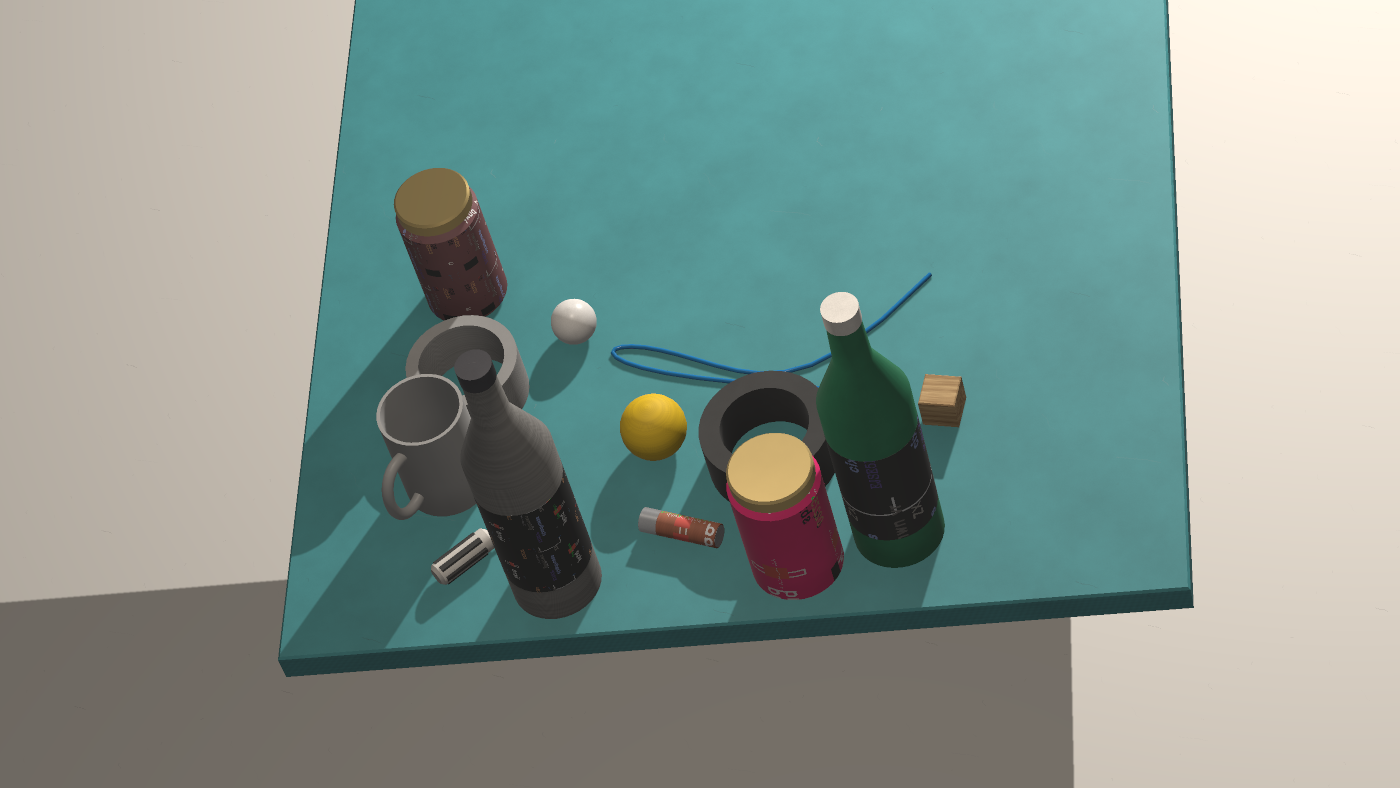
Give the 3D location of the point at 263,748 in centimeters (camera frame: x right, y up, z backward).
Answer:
(-45.9, -37.2, -433.0)

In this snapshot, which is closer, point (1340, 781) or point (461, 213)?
point (461, 213)

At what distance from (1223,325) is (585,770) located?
841mm

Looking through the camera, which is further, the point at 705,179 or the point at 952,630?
the point at 952,630

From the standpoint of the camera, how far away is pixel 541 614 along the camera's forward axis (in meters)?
3.412

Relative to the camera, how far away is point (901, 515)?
3.322 m

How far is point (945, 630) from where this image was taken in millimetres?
4254

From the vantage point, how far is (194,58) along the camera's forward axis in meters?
4.956

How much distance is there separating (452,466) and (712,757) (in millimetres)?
854

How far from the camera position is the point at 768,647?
4.284 metres

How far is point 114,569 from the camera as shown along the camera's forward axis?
14.802 feet

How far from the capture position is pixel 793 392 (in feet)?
11.308

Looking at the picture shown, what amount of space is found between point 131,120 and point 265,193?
0.225 m

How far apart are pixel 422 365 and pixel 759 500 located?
41.7cm

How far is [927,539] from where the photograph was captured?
3364 millimetres

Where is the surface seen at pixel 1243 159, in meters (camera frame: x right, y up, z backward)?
(0.600, 0.259, -4.552)

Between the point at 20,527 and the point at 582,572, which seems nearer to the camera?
the point at 582,572
